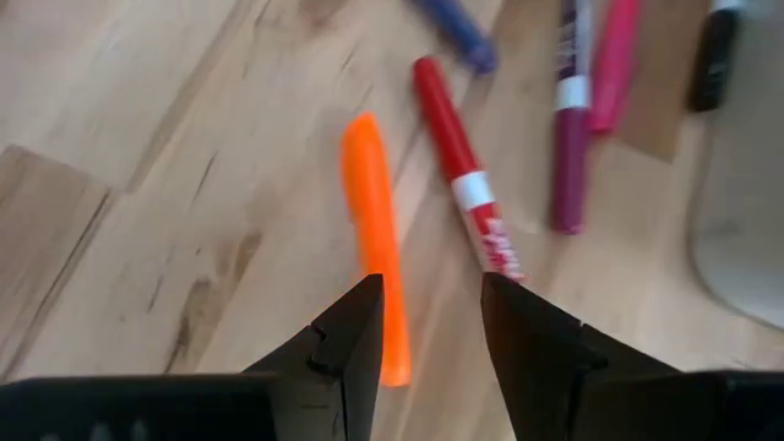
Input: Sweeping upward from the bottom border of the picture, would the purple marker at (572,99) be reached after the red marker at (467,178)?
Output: yes
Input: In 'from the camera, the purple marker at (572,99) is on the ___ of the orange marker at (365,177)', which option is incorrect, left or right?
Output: left
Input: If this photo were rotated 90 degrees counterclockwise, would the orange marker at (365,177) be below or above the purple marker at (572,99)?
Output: below
